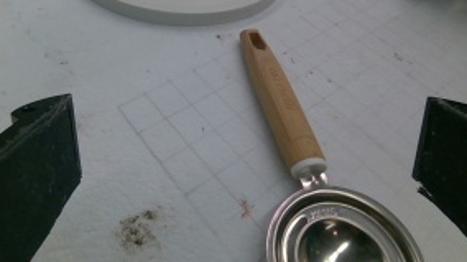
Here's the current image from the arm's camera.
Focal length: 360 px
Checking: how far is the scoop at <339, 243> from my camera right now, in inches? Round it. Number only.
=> 7
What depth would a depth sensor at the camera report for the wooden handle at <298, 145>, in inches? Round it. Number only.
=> 8
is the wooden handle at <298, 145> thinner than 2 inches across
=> yes
